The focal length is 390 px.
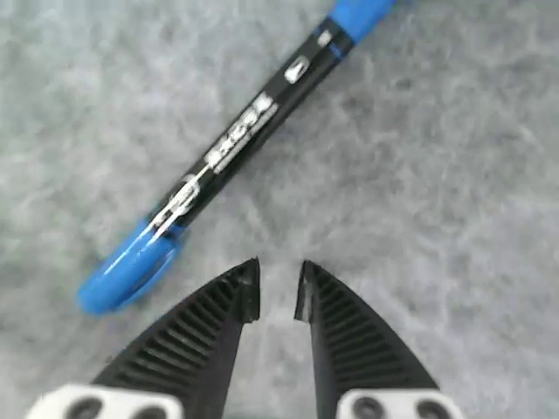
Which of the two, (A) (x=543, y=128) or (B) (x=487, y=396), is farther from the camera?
(B) (x=487, y=396)

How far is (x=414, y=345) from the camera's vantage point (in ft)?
0.422

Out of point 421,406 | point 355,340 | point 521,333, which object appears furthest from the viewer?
point 521,333

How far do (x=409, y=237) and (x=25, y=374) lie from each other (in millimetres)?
151

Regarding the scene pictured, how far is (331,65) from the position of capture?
3.95 inches

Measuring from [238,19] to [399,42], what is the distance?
0.138 feet

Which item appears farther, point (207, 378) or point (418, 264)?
point (418, 264)

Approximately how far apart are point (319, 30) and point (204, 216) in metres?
0.062

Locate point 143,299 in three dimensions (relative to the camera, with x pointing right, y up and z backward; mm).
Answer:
(-49, -30, -134)

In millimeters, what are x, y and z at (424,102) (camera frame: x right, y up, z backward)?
(36, 28, -104)

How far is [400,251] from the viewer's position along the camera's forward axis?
118mm

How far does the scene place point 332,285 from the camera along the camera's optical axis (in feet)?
0.378

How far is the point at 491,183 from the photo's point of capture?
10.9 cm

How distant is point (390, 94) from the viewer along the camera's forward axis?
0.343 feet

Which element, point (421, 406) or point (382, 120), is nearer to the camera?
point (421, 406)

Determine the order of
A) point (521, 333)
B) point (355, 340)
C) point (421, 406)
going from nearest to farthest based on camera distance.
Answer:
point (421, 406) → point (355, 340) → point (521, 333)

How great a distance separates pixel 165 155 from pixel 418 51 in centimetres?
7.5

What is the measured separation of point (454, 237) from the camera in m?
0.115

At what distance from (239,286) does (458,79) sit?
8.4cm

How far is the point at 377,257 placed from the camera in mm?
120

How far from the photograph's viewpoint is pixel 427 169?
0.110 m

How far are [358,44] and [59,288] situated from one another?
0.408ft

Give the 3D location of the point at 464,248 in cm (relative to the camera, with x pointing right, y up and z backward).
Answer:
(5.2, -1.1, -11.6)
